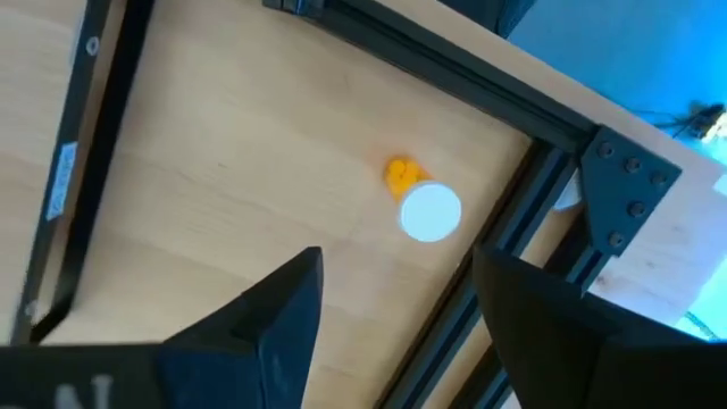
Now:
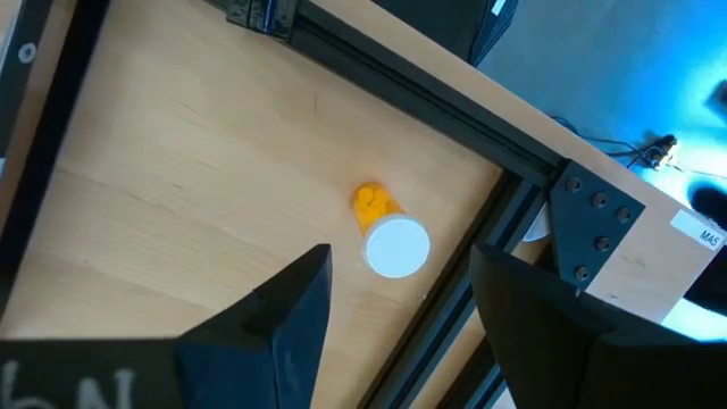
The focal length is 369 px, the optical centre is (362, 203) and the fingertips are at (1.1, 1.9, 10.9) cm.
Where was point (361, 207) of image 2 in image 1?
[394, 179]
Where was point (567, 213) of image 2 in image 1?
[599, 178]
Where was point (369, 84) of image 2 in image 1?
[398, 59]
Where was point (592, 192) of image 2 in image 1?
[625, 157]
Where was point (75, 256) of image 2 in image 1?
[136, 233]
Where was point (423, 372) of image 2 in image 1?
[448, 351]
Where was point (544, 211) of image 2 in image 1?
[575, 178]
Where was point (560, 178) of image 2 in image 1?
[591, 144]
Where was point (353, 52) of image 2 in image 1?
[383, 29]
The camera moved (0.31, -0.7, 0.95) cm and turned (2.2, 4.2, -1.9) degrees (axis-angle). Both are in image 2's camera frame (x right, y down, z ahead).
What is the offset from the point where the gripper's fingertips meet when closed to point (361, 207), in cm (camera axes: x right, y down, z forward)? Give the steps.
In image 1: (394, 179)
Lens distortion: small
With the camera's turn undone = (394, 179) rotated by (-2.2, -4.2, 1.9) degrees = (367, 194)
Shift in y = 194 - 207 = -13 px
Pixels from centre = 194 - 203 = -9 px
Depth = (focal length * move down - pixels from centre * move ahead) / shift = (369 * (-0.7) - (-9) * 0.95) / (-13) = (-258.3 - (-8.55)) / (-13) = -249.75 / (-13) = 19.2 cm
Right of the camera = (x - centre x) * depth / focal length = (361 - 362) * 19.2 / 369 = -0.1 cm
Down from the camera = (y - centre y) * depth / focal length = (207 - 203) * 19.2 / 369 = 0.2 cm
From the fingertips = (right, down, depth) - fingertips = (-0.1, 0.2, 19.2) - (1.1, 1.9, 10.9) = (-1.2, -1.7, 8.3) cm
If I closed now, would that point be between the fingertips? no
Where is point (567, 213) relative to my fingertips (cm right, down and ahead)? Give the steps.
In image 1: (599, 178)
Lens distortion: small
With the camera's turn undone = (599, 178) rotated by (-2.2, -4.2, 1.9) degrees = (563, 200)
Shift in y = 200 - 213 = -13 px
Pixels from centre = 200 - 203 = -3 px
Depth = (focal length * move down - pixels from centre * move ahead) / shift = (369 * (-0.7) - (-3) * 0.95) / (-13) = (-258.3 - (-2.85)) / (-13) = -255.45 / (-13) = 19.6 cm
Right of the camera = (x - centre x) * depth / focal length = (567 - 362) * 19.6 / 369 = 10.9 cm
Down from the camera = (y - centre y) * depth / focal length = (213 - 203) * 19.6 / 369 = 0.5 cm
From the fingertips = (right, down, depth) - fingertips = (10.9, 0.5, 19.6) - (1.1, 1.9, 10.9) = (9.8, -1.4, 8.7) cm
If I closed now, would that point be between the fingertips? no
